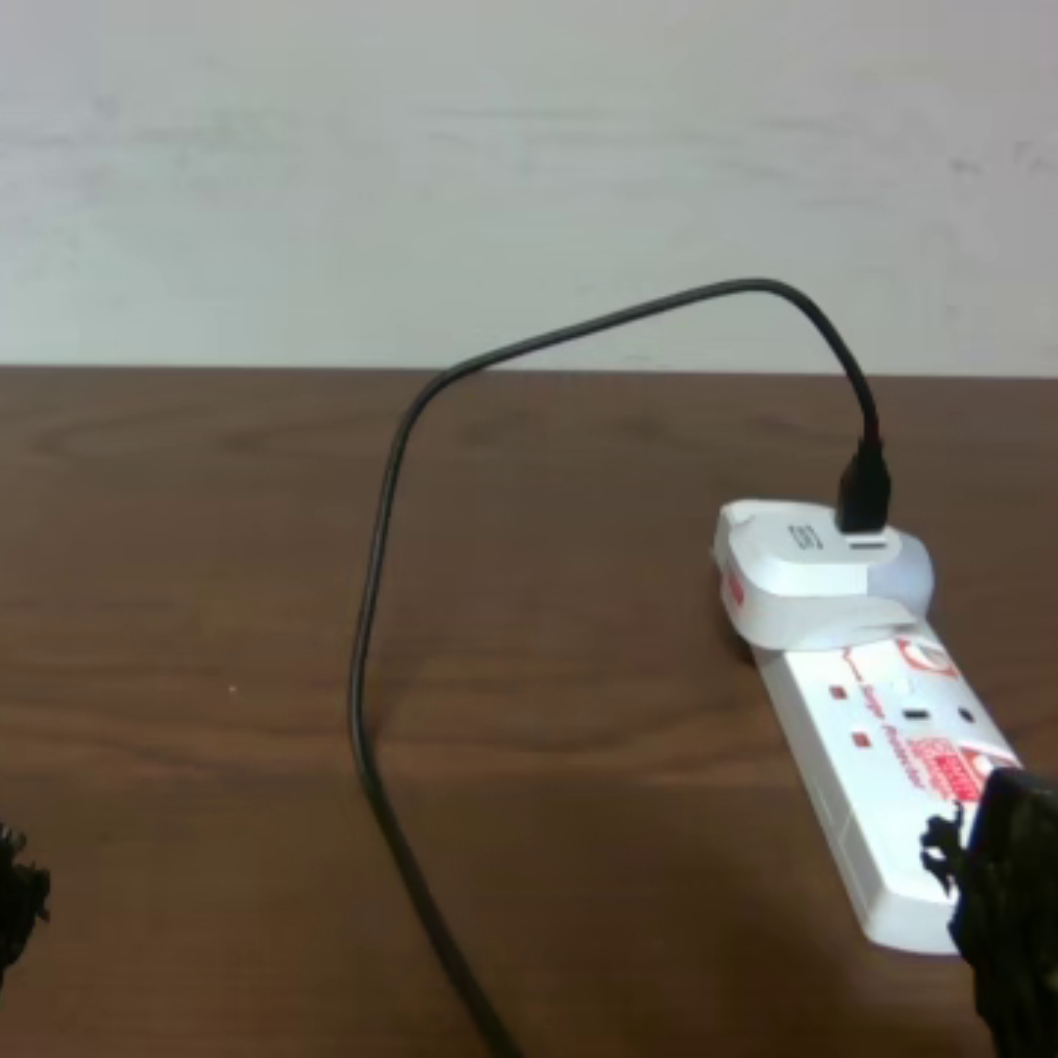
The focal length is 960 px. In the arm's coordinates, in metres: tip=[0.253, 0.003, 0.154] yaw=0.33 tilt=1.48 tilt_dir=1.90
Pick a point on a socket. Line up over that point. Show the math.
Socket: pixel (903, 747)
Spot straight below the gripper: below the picture
Error right in the picture: about 0.134 m
Error up in the picture: about 0.161 m
Picture right, in the arm's axes = (cos(yaw), sin(yaw)) = (cos(0.33), sin(0.33)) = (0.946, 0.324)
Picture up, in the arm's axes = (-sin(yaw), cos(yaw)) = (-0.324, 0.946)
Move = error right * picture right + error up * picture up = 0.134 * (0.946, 0.324) + 0.161 * (-0.324, 0.946) = (0.075, 0.196) m
Target = tip + move = (0.253, 0.003) + (0.075, 0.196) = (0.328, 0.199) m
Distance to move = sqrt(0.075^2 + 0.196^2) = 0.210 m
Lined up to begin with (within 0.02 m)? 0.210 >= 0.02, so no
